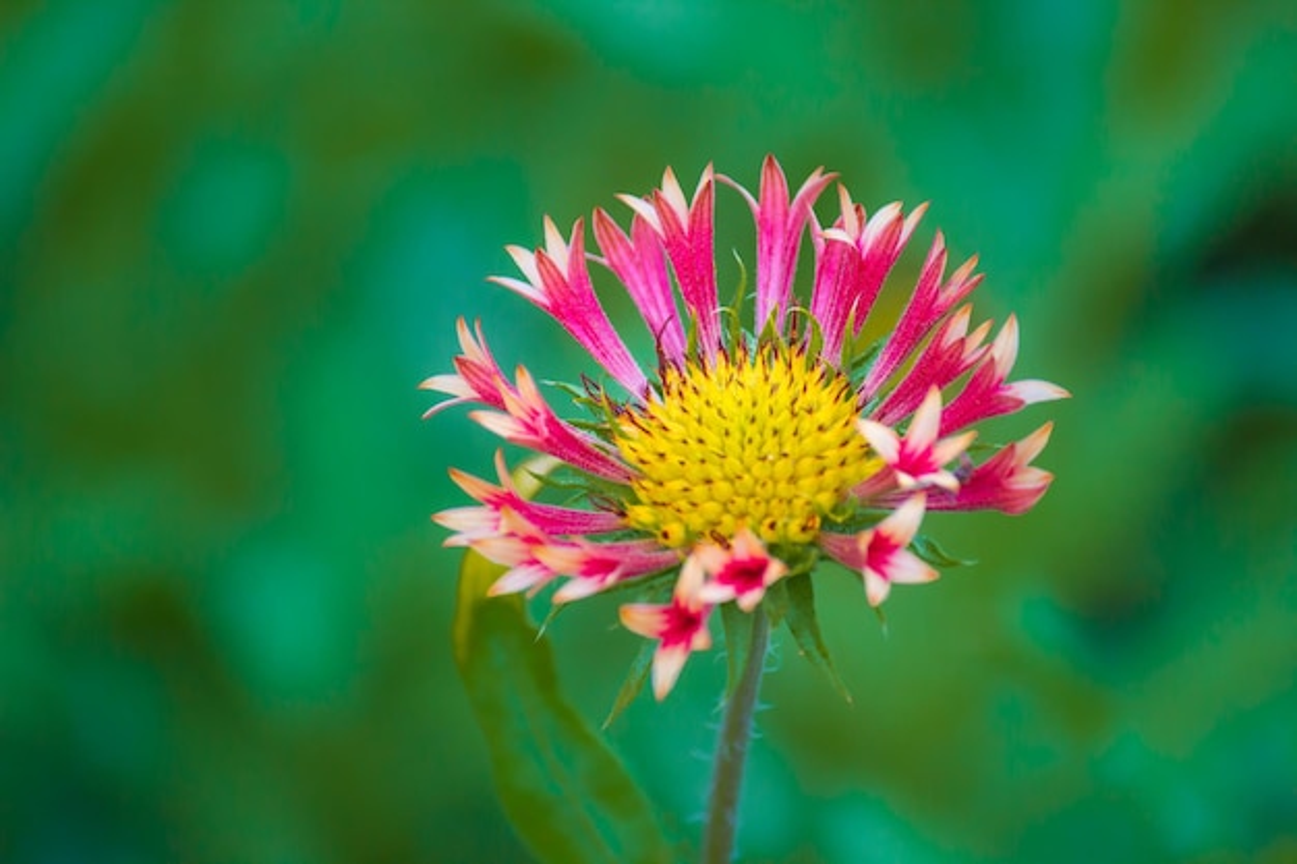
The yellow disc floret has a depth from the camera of 9.0 in.
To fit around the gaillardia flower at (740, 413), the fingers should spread 2.2 in.
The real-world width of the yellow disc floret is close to 0.9 in.
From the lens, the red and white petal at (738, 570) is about 8.0 in away.
